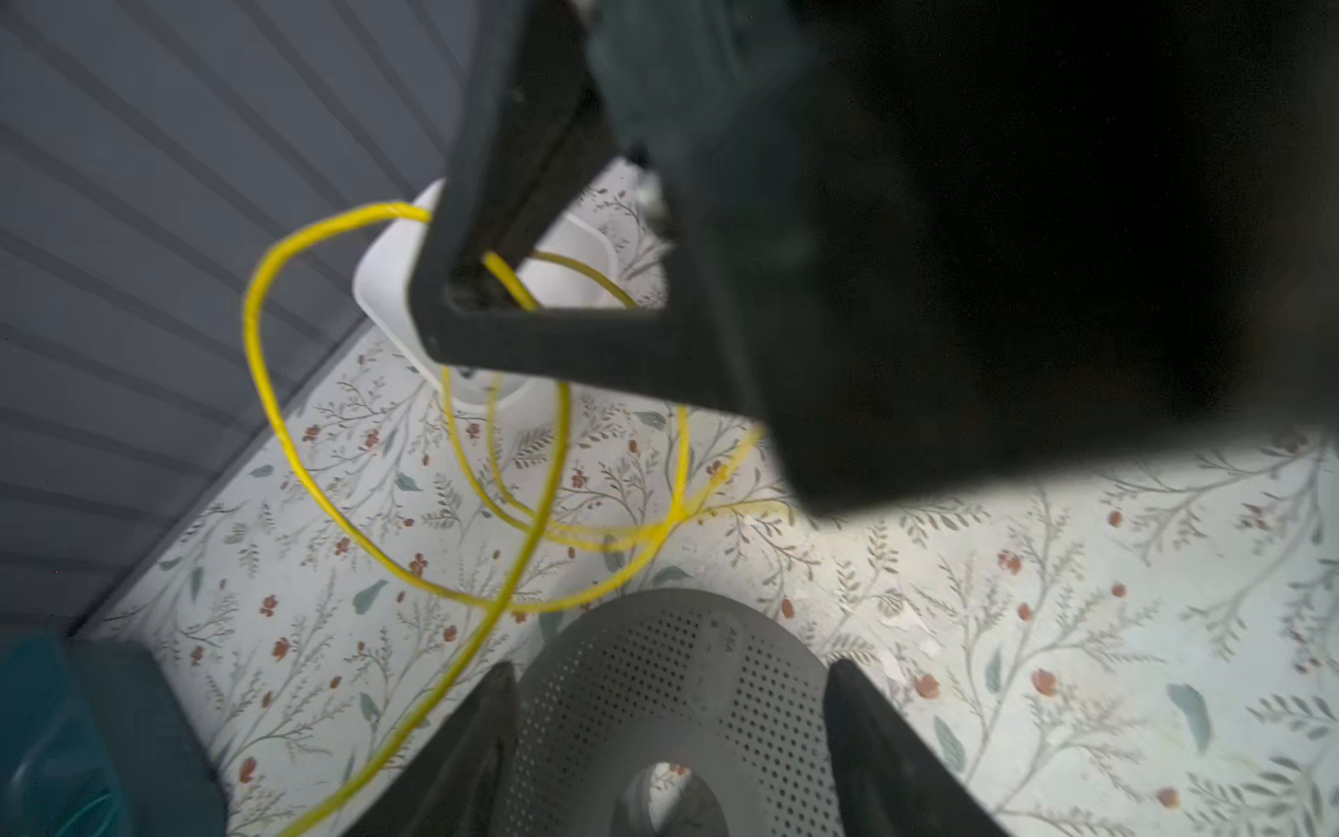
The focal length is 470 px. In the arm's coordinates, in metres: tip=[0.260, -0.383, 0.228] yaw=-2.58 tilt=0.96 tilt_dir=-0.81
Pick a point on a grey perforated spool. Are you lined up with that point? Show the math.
Grey perforated spool: pixel (676, 678)
Going straight down, the gripper lands at: (751, 679)
Offset right in the picture ≈ -0.036 m
Offset up in the picture ≈ 0.000 m
Picture right, in the arm's axes = (cos(yaw), sin(yaw)) = (cos(-2.58), sin(-2.58)) = (-0.846, -0.533)
Picture up, in the arm's axes = (-sin(yaw), cos(yaw)) = (0.533, -0.846)
Move = offset right · picture right + offset up · picture up = -0.036 · (-0.846, -0.533) + 0.000 · (0.533, -0.846) = (0.030, 0.019) m
New position = tip + move = (0.260, -0.383) + (0.030, 0.019) = (0.290, -0.364) m
Distance to move = √(0.030² + 0.019²) = 0.036 m
Lined up (within 0.02 m)? 0.036 ≥ 0.02, so no
